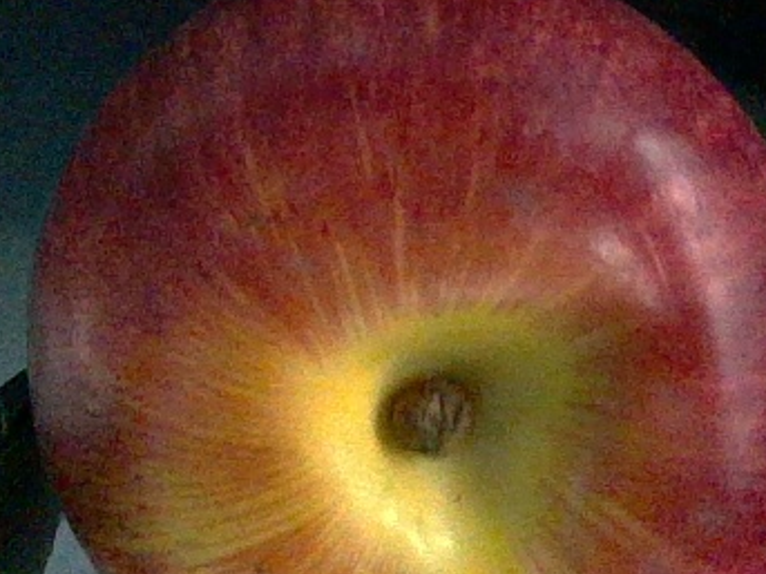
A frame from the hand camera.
For this image, determine the depth of the apple near 423,342. Roughly is fine.
70 mm
how much do we translate the arm in the plane perpendicular to the gripper's axis to target the apple near 423,342
Roughly is fine.
Left: 3 mm, up: 25 mm
